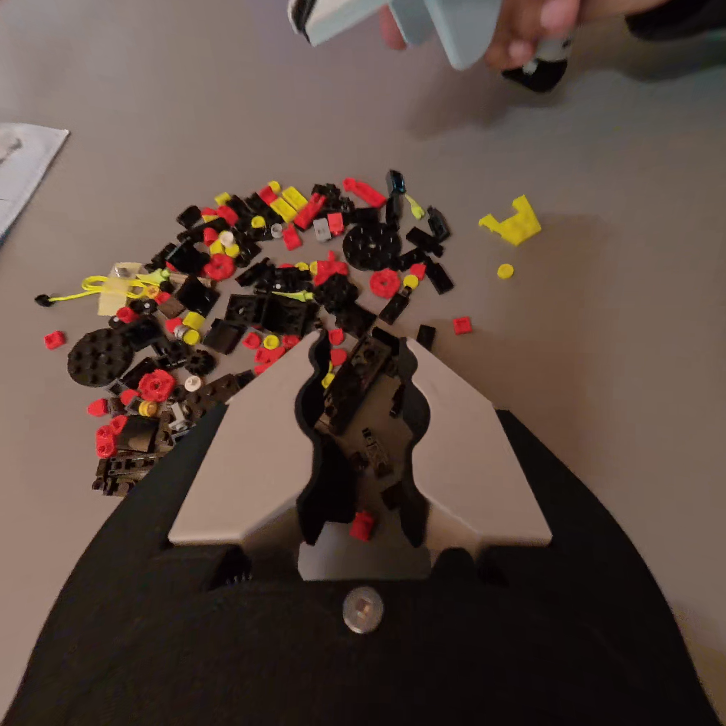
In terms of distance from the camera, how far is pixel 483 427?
0.285 ft

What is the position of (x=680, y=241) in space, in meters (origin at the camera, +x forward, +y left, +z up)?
(0.184, -0.170, 0.065)

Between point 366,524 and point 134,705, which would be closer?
point 134,705

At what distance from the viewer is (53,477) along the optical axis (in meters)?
0.166

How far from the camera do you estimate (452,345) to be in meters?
0.174

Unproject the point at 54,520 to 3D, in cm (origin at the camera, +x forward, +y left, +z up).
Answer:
(15.9, 13.8, -7.1)

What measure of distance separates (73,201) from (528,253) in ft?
0.912

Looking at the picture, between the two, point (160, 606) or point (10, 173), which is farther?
point (10, 173)

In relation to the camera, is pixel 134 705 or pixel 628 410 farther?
pixel 628 410

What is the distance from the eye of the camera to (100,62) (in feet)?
0.906

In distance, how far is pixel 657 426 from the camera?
15.2cm

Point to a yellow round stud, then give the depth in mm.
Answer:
(504, 271), 184 mm

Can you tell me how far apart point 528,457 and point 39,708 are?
8.9 centimetres

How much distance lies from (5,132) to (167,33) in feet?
0.459

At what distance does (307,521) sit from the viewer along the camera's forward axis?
71mm

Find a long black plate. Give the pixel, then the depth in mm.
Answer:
[359,374], 165 mm

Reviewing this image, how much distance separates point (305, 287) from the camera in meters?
0.187

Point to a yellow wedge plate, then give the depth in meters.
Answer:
(512, 225), 0.193 meters

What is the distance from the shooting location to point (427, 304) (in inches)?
7.21

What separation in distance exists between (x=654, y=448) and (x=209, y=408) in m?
0.203
